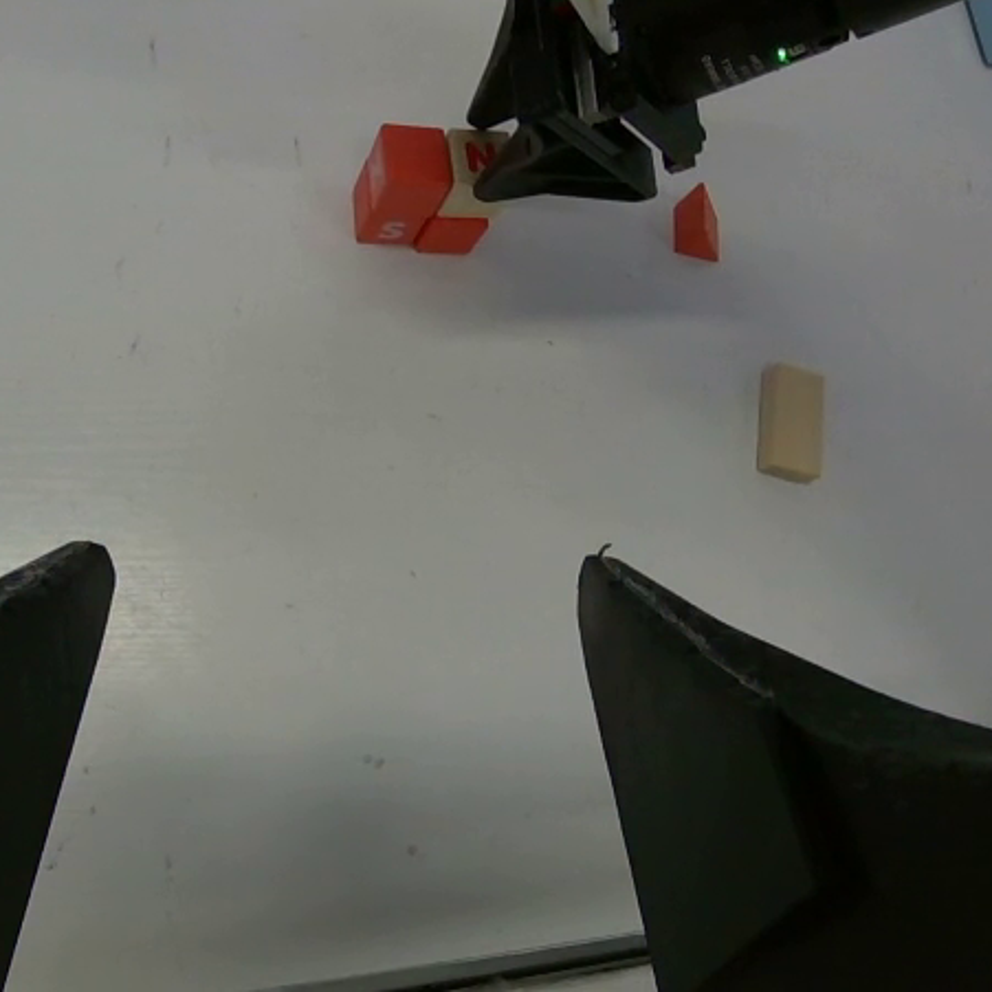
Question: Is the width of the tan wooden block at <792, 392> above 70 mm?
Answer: no

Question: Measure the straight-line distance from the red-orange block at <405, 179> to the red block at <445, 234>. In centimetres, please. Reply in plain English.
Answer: As the crow flies, the red-orange block at <405, 179> to the red block at <445, 234> is 5.1 cm.

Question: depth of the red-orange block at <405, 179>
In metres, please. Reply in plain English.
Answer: The range from the camera to the red-orange block at <405, 179> is 0.378 m.

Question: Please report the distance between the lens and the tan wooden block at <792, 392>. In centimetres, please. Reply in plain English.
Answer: The z-distance from the camera to the tan wooden block at <792, 392> is 46.0 cm.

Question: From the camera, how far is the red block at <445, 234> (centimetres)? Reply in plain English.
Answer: From where the picture was taken, the red block at <445, 234> is about 42.3 cm away.

